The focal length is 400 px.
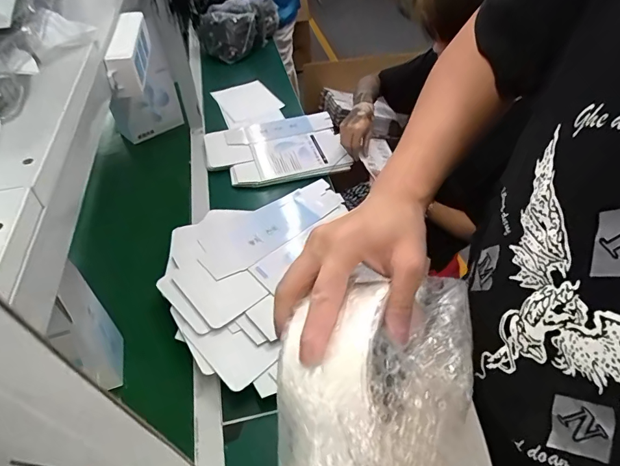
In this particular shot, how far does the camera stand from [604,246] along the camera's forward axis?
21.5 cm

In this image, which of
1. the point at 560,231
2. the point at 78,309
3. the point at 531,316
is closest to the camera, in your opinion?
the point at 560,231

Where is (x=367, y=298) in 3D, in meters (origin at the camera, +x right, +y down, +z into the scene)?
(0.043, 0.048, 0.298)

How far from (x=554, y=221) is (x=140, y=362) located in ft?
2.22

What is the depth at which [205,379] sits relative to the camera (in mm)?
623

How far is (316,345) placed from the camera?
27.6 centimetres

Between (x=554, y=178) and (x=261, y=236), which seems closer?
(x=554, y=178)

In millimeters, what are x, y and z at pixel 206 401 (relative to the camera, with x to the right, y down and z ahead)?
(-155, 253, 610)

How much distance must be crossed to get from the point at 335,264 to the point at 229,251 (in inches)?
19.73

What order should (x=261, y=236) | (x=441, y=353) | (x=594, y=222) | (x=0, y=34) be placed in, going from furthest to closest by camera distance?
(x=261, y=236) → (x=0, y=34) → (x=441, y=353) → (x=594, y=222)

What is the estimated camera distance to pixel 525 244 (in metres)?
0.27

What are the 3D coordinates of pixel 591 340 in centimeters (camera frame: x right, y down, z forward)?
(16.1, 6.1, 22.7)

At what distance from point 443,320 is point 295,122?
91.3cm

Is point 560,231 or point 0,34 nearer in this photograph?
point 560,231

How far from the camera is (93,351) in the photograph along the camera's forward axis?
0.59 metres

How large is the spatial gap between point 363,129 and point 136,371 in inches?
27.09

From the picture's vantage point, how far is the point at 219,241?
0.78 metres

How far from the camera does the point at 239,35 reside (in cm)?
146.2

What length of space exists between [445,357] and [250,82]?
1266 mm

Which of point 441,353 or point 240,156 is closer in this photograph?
point 441,353

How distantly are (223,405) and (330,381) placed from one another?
1.349ft

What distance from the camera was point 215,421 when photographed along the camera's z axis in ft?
1.97

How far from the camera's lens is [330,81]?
1776 millimetres
